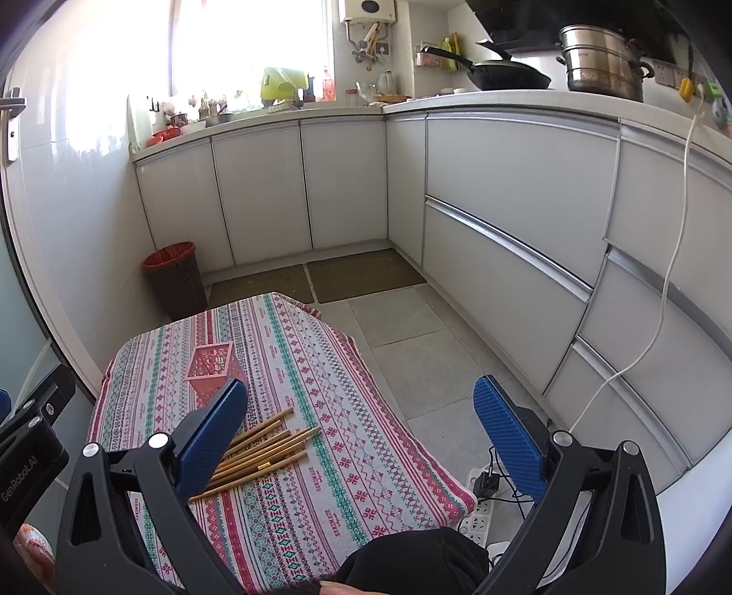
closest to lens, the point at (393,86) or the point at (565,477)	The point at (565,477)
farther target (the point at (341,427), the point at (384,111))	The point at (384,111)
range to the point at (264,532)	0.26 meters
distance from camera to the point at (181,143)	0.89 meters
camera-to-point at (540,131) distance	0.42 meters
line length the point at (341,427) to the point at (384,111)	1.26 meters
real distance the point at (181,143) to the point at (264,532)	1.34 meters
